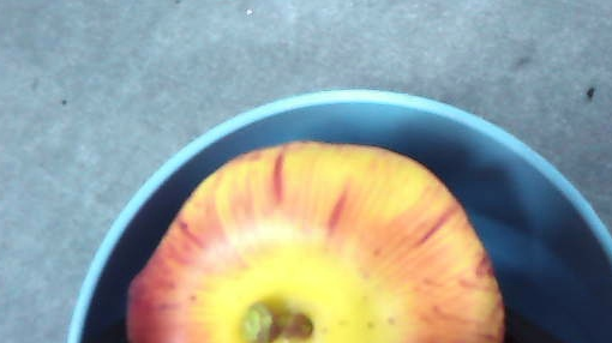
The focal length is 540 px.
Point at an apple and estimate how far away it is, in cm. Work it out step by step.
Location: (316, 310)
Opposite edges: (127, 310), (502, 310)
Apparent span = 502 − 127 = 375 px
Physical span ≈ 6.4 cm
Distance = focal length × physical span / apparent span = 540 × 6.4 / 375 = 9.2 cm
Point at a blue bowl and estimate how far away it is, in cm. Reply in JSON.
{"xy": [564, 275], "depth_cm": 12.4}
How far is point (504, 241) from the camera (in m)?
0.140
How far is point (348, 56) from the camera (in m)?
0.186
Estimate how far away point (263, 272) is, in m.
0.086
